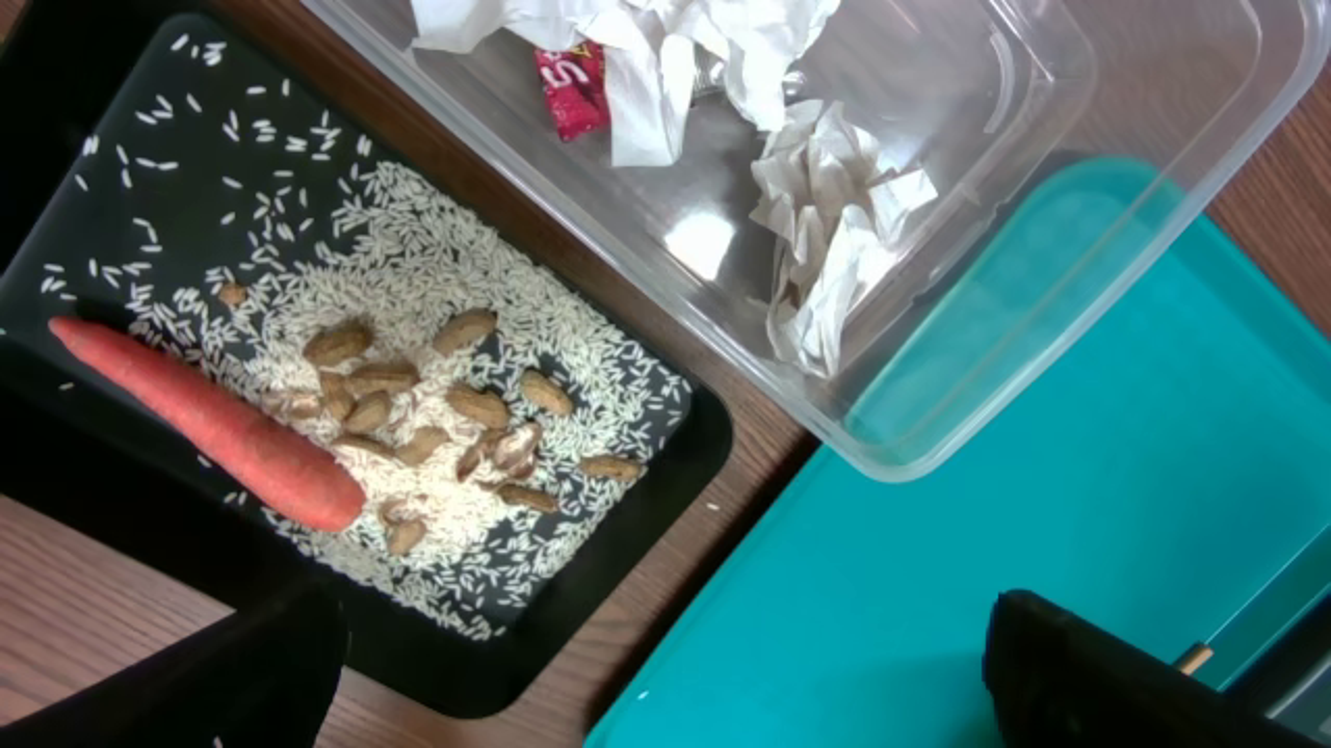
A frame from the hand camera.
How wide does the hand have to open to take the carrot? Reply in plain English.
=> Approximately 0.022 m.
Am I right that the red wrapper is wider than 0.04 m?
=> no
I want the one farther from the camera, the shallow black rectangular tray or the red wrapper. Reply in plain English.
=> Probably the shallow black rectangular tray.
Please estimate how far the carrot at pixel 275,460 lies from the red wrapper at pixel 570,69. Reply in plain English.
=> ~0.189 m
